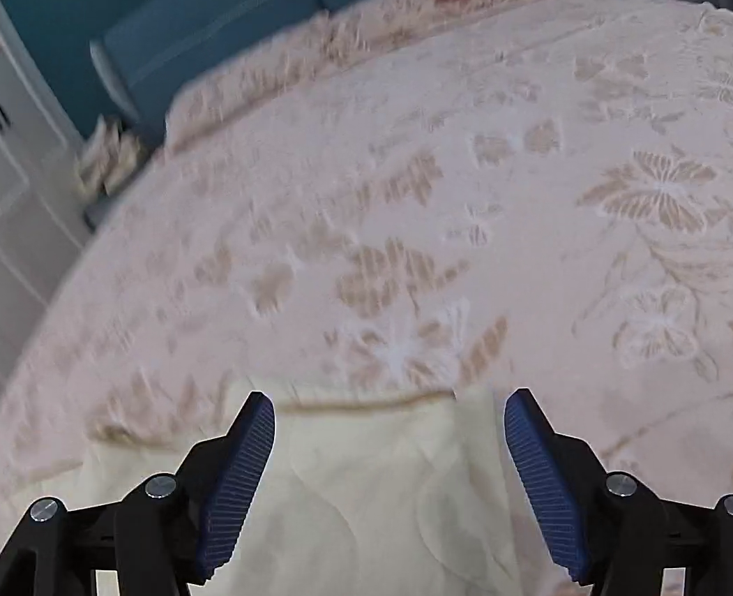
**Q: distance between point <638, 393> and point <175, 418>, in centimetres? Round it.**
39 cm

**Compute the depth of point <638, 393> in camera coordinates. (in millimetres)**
217 mm

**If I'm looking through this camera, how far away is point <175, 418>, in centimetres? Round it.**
39 cm

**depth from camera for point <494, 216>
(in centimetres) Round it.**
39 cm

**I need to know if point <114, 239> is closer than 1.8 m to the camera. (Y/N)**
Y

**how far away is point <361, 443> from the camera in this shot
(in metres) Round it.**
0.28 m

